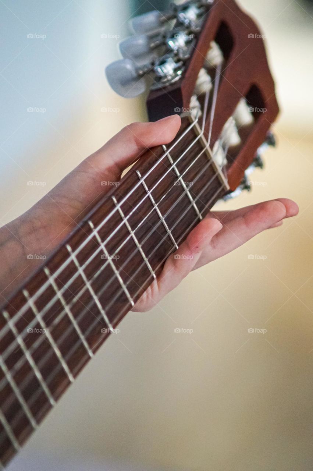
### How far should the jaws open to grab the tuning peg seen at (126,78)?
1: 1.1 in
2: 0.7 in
2

